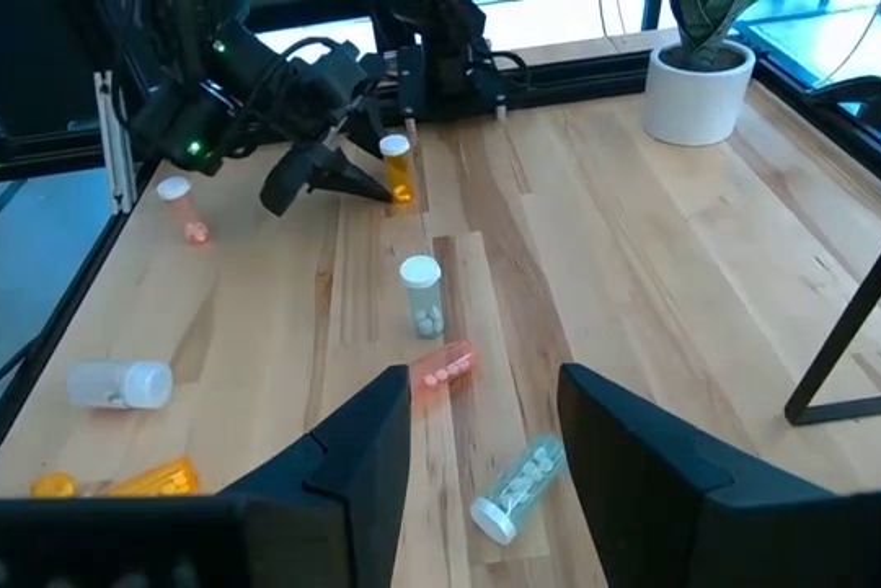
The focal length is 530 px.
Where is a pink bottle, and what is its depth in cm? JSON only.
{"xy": [173, 188], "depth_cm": 47.4}
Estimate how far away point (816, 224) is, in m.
0.437
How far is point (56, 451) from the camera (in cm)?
35.4
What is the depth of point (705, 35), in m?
0.486
